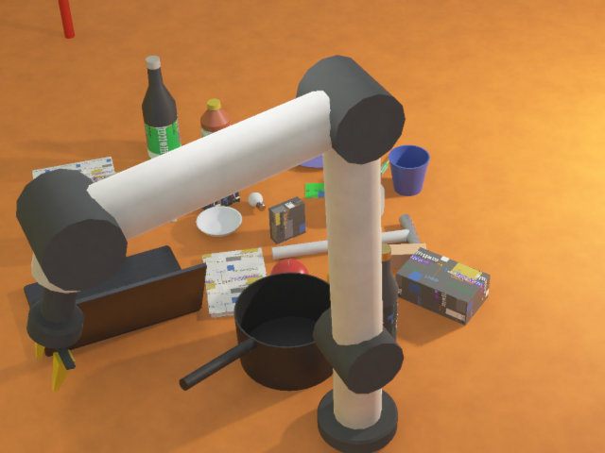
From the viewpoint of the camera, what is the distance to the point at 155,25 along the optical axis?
3.049 m

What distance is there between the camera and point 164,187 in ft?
4.390

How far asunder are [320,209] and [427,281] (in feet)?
1.238

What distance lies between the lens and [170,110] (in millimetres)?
2358

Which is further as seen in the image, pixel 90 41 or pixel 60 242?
pixel 90 41

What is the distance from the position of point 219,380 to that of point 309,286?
24.6cm

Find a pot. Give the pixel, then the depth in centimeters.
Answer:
(277,323), 208.8 centimeters

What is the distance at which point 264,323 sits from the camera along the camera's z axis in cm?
208.9

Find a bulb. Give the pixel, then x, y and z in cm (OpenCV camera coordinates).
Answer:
(256,201), at (-10.1, -5.5, 235.7)

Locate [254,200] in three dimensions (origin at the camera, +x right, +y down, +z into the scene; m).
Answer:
(-0.105, -0.057, 2.359)

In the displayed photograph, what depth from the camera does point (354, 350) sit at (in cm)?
169.9

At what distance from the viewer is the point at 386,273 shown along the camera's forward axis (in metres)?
1.920

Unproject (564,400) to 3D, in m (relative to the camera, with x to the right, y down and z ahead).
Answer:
(0.469, 0.312, 1.919)

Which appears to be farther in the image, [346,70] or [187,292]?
[187,292]

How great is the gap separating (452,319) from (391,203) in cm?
38.6

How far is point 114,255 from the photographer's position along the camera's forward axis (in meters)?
1.318

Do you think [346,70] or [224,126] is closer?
[346,70]

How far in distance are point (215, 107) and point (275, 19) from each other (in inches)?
27.60

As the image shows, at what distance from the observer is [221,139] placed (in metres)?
1.378
